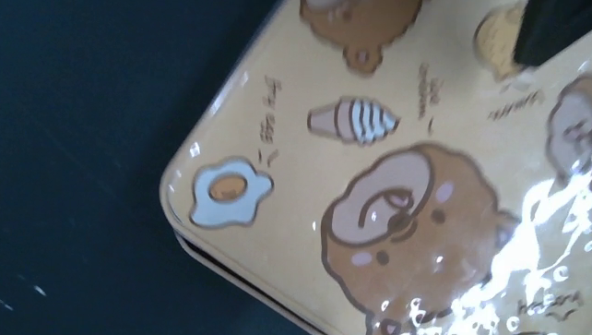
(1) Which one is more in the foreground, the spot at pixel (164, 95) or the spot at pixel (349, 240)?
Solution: The spot at pixel (349, 240).
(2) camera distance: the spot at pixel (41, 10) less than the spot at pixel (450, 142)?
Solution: No.
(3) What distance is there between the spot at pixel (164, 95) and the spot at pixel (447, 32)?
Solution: 156 millimetres.
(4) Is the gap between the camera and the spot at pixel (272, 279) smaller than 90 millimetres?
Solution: No.
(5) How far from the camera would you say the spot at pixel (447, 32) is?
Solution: 182 millimetres.
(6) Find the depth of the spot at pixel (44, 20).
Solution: 245 millimetres.
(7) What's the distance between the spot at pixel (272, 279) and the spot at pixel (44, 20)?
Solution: 218 millimetres.
